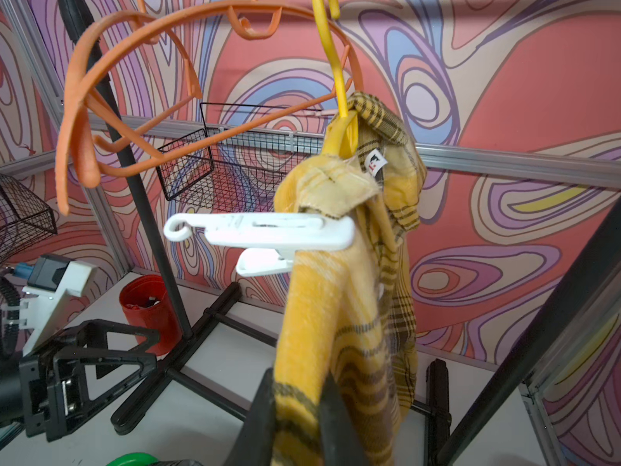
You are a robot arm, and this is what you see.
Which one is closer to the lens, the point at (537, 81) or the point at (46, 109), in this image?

The point at (537, 81).

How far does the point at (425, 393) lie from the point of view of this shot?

58 centimeters.

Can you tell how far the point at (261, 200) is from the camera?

64 centimeters.

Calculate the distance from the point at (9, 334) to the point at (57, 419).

10 centimeters.

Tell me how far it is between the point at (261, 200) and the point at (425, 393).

55 centimeters.

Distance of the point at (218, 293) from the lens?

81 centimeters.

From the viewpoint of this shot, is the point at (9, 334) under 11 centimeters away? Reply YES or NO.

NO.

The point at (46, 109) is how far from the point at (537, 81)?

102 centimeters.

